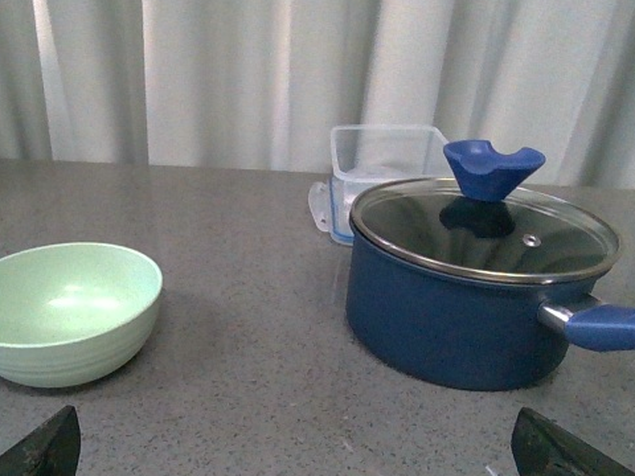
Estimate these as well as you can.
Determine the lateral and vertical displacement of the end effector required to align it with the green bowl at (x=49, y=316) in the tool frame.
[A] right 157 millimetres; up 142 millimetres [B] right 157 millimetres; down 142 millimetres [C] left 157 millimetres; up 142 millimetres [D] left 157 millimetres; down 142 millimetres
D

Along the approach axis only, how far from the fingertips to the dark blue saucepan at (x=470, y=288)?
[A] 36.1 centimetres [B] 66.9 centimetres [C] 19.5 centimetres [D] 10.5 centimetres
C

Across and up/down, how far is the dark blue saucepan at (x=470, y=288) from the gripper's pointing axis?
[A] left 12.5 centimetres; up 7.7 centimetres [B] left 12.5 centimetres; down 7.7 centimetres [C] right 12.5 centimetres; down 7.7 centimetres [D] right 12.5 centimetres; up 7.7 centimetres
C

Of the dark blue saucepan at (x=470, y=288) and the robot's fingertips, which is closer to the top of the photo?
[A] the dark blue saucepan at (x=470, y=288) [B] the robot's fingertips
A

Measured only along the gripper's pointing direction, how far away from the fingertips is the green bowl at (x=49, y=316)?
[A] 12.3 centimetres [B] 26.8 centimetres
B

